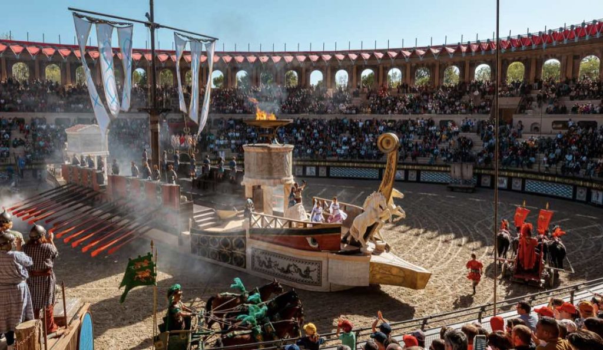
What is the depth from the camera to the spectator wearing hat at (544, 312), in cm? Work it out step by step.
Opposite edges: (534, 311), (553, 311)
Real size across the line of sight ~ 31.4 cm
Size in the image = 553 - 534 = 19 px
Focal length ~ 450 px
Distance from the camera = focal length * real size / size in the image = 450 * 31.4 / 19 = 743.7 cm
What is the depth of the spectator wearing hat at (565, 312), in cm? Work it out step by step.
Opposite edges: (556, 311), (578, 311)
Real size across the line of sight ~ 33.1 cm
Size in the image = 578 - 556 = 22 px
Distance from the camera = focal length * real size / size in the image = 450 * 33.1 / 22 = 677.0 cm
